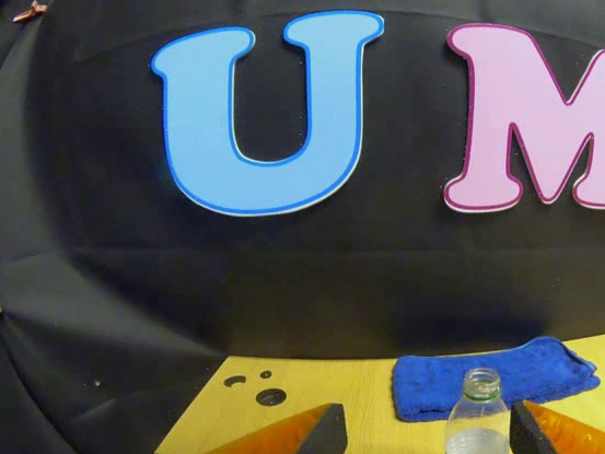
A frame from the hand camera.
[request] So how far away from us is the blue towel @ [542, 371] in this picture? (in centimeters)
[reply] ~44.2cm
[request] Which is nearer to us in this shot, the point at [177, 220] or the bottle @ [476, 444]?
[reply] The bottle @ [476, 444]
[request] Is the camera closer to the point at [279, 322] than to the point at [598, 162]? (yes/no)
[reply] No
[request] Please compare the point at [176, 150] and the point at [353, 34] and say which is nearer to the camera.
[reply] The point at [353, 34]
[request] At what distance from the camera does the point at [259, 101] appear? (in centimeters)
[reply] ~45.8cm
